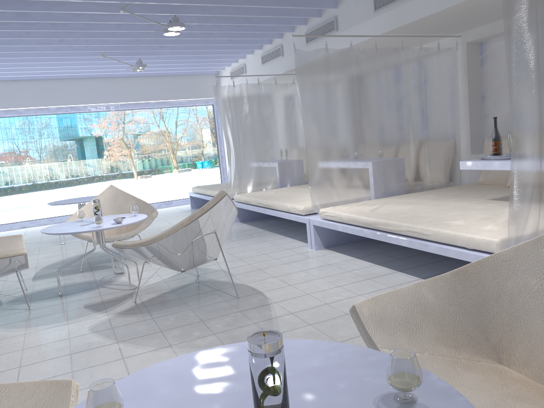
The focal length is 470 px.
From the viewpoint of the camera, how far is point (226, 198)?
126 inches

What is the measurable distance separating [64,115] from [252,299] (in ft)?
26.4

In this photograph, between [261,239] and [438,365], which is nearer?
[438,365]

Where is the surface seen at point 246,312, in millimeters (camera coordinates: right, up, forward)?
(-163, -684, 2979)

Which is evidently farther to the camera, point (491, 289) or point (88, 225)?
point (88, 225)

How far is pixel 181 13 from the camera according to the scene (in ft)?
16.1

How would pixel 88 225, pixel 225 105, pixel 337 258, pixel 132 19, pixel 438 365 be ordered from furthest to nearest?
pixel 225 105
pixel 132 19
pixel 337 258
pixel 88 225
pixel 438 365

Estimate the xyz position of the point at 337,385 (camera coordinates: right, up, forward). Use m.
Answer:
(0.13, -0.38, 0.98)

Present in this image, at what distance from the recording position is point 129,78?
8446 mm

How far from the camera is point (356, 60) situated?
4.53 m

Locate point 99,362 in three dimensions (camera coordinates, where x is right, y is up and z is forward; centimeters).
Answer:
(-90, -82, 246)

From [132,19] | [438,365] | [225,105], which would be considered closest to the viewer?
[438,365]

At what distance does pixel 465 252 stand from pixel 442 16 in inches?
95.9

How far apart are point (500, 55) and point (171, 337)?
4314 mm

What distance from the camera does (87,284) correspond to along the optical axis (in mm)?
4013

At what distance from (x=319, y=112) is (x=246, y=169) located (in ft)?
7.56

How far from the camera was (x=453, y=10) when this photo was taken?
4021mm

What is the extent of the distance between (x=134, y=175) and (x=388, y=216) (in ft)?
25.7

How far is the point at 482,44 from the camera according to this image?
505 centimetres

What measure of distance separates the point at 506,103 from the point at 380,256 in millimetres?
2305

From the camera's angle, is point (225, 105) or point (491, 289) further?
point (225, 105)

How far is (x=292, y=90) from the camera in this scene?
6.74 m

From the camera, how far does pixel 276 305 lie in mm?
3049
